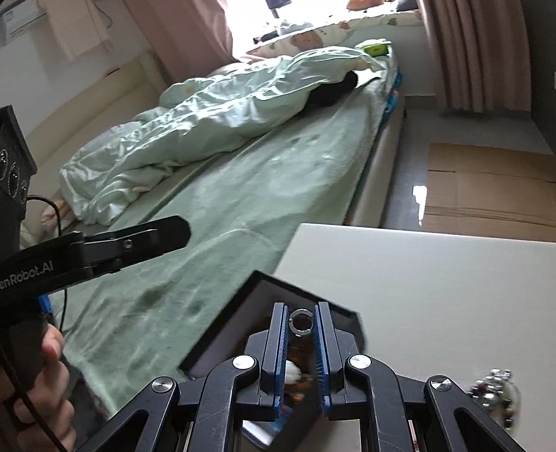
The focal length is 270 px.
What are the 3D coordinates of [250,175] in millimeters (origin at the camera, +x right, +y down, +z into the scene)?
(-54, -99, 511)

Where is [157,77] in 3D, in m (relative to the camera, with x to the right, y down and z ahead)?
(-1.116, -1.368, 1.977)

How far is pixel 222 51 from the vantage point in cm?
154.1

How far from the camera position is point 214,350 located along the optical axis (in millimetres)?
208

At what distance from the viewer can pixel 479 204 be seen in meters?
0.75

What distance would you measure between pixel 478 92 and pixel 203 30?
1789mm

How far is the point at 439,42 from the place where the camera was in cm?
93.6

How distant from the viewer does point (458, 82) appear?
102.9 cm

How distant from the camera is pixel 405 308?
8.22 inches

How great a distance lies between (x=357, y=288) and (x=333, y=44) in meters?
1.64

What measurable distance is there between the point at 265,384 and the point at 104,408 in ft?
1.11

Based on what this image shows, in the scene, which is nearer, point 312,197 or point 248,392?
point 248,392

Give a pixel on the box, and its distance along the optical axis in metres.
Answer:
(225, 317), 0.216 metres

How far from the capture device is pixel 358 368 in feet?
0.23

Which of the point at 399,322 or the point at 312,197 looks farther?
the point at 312,197

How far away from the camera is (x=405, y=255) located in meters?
0.25

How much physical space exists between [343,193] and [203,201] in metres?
0.27

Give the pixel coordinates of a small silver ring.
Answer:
(302, 318)

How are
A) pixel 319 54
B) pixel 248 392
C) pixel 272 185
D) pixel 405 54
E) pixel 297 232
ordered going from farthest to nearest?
1. pixel 405 54
2. pixel 319 54
3. pixel 272 185
4. pixel 297 232
5. pixel 248 392
